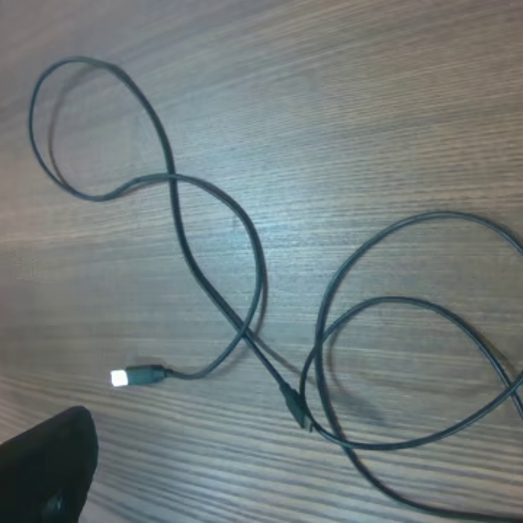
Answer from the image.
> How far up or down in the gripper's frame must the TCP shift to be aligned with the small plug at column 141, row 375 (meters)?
Down 0.165 metres
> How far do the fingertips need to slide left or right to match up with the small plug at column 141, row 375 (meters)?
Left 0.142 metres
